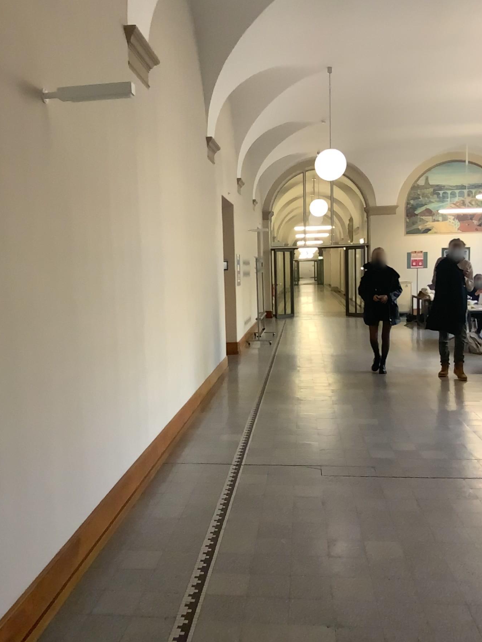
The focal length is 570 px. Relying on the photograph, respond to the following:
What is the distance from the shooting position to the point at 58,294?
9.19 feet

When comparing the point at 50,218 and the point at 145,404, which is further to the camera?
the point at 145,404

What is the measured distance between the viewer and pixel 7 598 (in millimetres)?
2306

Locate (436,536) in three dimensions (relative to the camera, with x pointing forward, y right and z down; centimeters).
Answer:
(327, 110, 121)

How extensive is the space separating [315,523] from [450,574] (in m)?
0.83

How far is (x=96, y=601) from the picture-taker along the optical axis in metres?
2.70

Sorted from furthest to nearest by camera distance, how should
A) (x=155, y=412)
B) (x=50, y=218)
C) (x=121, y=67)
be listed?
(x=155, y=412)
(x=121, y=67)
(x=50, y=218)

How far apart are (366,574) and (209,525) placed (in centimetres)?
100

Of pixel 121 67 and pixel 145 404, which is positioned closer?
pixel 121 67

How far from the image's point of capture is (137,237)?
417cm

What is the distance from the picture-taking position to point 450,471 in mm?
4215

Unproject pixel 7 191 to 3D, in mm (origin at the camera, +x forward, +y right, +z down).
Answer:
(2304, -946, -525)

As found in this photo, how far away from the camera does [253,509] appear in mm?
3682

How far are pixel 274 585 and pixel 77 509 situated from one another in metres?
1.08

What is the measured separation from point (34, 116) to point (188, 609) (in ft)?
7.69

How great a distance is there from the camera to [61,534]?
2.79 meters

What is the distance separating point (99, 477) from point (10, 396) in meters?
1.21

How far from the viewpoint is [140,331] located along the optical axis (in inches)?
167

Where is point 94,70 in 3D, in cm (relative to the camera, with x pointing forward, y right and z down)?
(332, -86, -147)

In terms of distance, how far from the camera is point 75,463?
2.97 m

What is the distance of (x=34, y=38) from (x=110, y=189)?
110cm

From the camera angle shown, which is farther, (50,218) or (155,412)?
(155,412)

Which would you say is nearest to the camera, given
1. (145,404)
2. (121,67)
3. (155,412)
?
(121,67)
